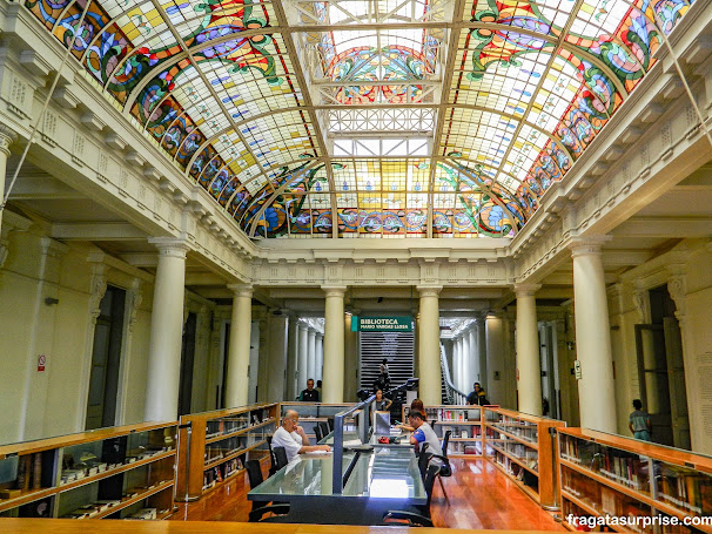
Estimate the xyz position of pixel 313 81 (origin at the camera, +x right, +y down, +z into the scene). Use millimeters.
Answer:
(-868, -3756, 11160)

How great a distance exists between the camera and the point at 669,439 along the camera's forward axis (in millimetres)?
12306

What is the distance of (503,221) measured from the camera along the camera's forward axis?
1618 centimetres

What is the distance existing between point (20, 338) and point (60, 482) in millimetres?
6091

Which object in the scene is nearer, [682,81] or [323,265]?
[682,81]

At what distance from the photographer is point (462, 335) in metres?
32.1

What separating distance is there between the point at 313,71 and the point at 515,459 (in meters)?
8.44

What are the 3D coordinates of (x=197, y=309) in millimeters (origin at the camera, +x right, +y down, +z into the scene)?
(-5466, 1463, 19044)

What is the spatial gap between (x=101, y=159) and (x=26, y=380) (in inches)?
194

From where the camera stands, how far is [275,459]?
6989 millimetres

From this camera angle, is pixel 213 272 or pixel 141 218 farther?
pixel 213 272

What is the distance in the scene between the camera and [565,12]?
8.37m

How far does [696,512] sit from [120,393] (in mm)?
12894

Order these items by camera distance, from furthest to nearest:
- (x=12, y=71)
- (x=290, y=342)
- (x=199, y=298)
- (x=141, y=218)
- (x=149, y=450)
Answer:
(x=290, y=342) → (x=199, y=298) → (x=141, y=218) → (x=149, y=450) → (x=12, y=71)

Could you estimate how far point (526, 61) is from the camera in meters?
10.0

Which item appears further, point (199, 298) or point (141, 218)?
point (199, 298)

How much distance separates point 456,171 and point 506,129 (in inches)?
111

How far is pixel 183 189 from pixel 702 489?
366 inches

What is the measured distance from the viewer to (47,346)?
10.8 m

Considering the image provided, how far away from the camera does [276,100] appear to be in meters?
11.7

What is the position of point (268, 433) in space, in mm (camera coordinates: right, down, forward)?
(-1969, 3751, 12400)

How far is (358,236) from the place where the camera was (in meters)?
16.6

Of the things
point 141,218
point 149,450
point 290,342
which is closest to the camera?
point 149,450
